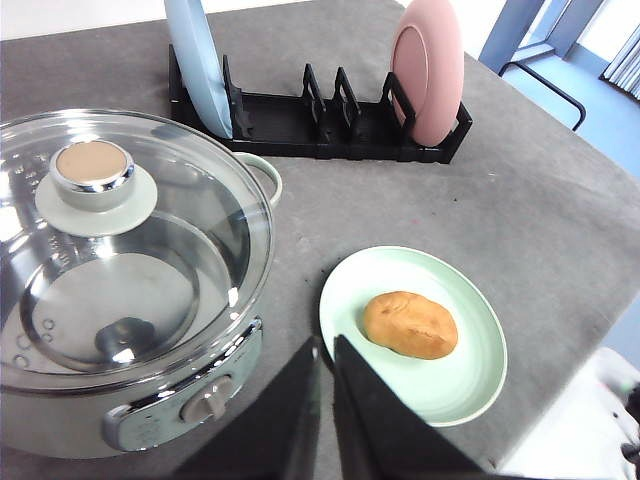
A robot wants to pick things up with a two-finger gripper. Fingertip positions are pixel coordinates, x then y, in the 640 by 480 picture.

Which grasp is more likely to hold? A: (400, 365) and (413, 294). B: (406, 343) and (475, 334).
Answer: A

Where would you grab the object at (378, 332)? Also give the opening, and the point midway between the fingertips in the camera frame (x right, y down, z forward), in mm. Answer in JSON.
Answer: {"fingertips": [[378, 291], [413, 368]], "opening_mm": 89, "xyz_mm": [63, 90, 464]}

